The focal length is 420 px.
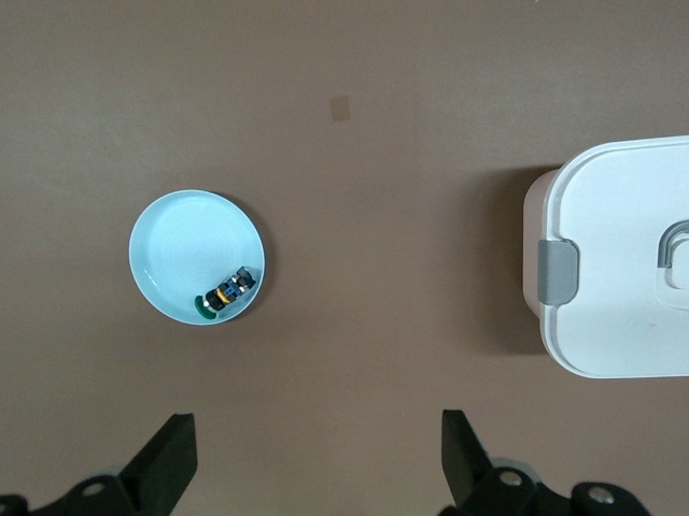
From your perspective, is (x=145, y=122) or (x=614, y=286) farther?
(x=145, y=122)

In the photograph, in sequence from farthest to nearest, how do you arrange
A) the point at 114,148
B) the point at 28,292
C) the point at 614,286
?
the point at 28,292 > the point at 114,148 > the point at 614,286

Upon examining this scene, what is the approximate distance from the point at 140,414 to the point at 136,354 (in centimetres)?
9.7

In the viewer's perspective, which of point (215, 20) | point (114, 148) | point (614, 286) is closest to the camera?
point (614, 286)

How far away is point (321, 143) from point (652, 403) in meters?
0.586

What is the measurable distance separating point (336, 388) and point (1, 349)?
0.500m

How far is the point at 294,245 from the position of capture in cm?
56.3

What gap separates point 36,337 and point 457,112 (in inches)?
26.42

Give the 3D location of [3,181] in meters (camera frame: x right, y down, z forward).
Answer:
(-0.469, -0.112, 0.564)

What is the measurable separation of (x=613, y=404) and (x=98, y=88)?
0.821m

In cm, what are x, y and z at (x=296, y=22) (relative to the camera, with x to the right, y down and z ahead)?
(-6.3, -29.6, 50.8)

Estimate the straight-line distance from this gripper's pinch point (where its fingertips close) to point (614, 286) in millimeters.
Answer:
362

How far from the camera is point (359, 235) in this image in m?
0.556

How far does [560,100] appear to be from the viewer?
0.512 meters

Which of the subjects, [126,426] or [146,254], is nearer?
[146,254]

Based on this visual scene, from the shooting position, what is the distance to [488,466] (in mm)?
114

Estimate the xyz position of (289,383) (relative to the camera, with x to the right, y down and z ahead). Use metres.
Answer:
(-0.085, 0.175, 0.603)

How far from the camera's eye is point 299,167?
54.2cm

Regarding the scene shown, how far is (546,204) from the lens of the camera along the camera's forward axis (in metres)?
0.398

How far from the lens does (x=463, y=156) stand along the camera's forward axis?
0.530 m

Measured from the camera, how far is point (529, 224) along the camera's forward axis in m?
0.492

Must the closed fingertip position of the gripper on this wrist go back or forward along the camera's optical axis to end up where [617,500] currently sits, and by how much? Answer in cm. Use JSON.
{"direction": "back", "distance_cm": 7.3}

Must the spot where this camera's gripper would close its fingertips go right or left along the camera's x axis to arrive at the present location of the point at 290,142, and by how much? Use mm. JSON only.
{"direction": "left", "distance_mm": 64}

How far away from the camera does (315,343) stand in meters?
0.589

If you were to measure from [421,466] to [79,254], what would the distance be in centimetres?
58.1

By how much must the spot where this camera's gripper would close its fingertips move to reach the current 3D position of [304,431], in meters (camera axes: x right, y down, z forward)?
(-0.055, 0.189, 0.453)

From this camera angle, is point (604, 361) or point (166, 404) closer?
point (604, 361)
